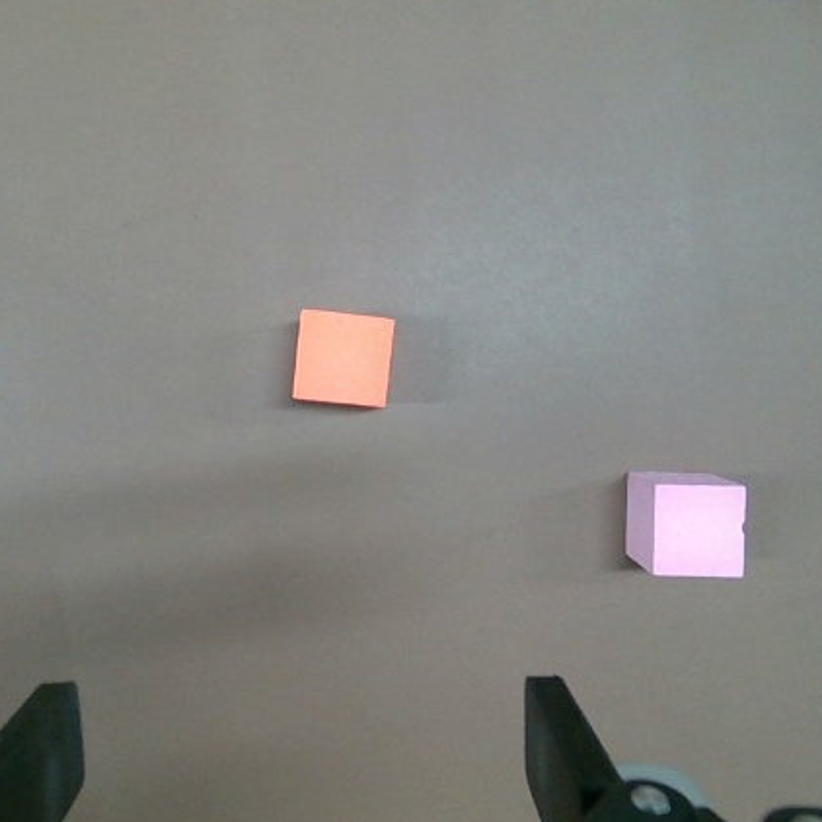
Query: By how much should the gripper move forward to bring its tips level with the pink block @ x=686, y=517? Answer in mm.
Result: Something like 324 mm.
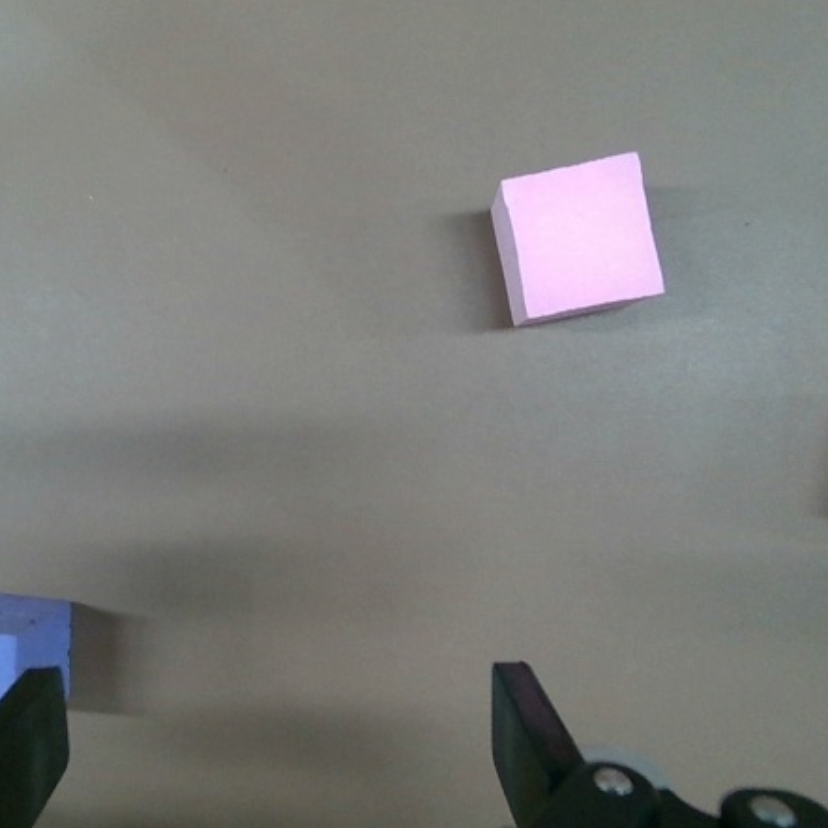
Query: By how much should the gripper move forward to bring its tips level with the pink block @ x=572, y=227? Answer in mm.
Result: Something like 166 mm.
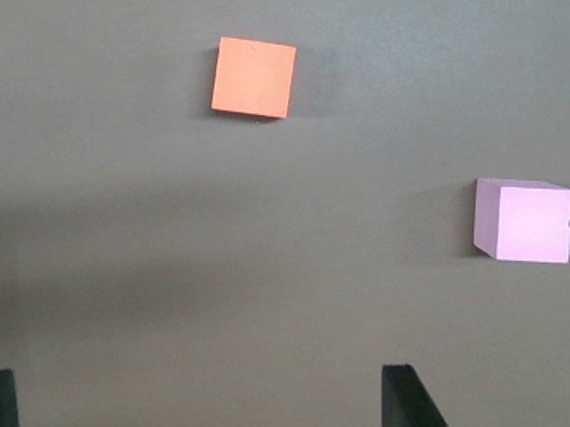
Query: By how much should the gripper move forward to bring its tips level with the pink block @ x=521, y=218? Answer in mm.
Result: Something like 338 mm.
